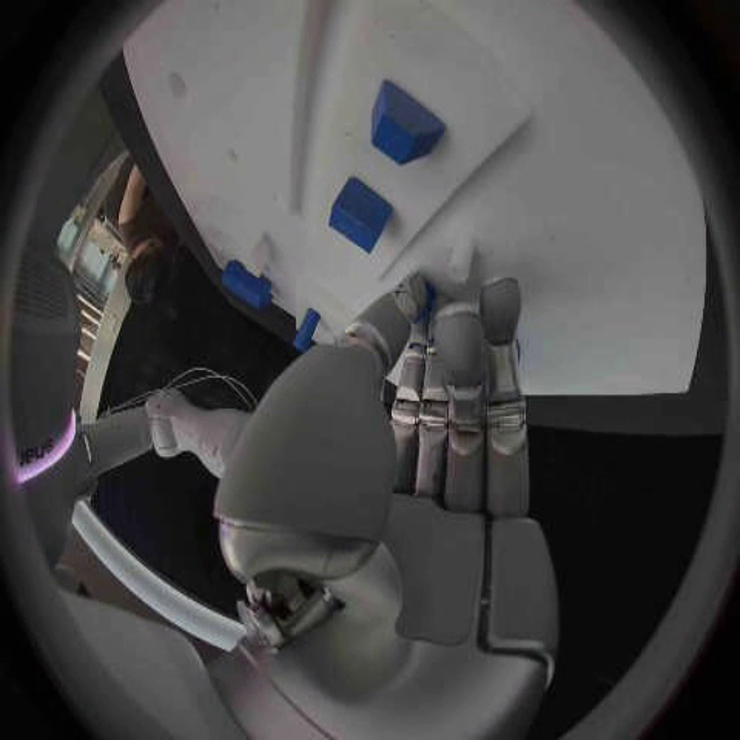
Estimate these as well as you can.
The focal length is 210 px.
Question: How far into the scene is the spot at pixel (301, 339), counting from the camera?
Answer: 208 mm.

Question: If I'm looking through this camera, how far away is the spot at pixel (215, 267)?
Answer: Estimated at 343 mm.

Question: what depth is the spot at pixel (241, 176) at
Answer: 91 mm.

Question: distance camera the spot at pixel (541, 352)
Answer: It's 109 mm away.

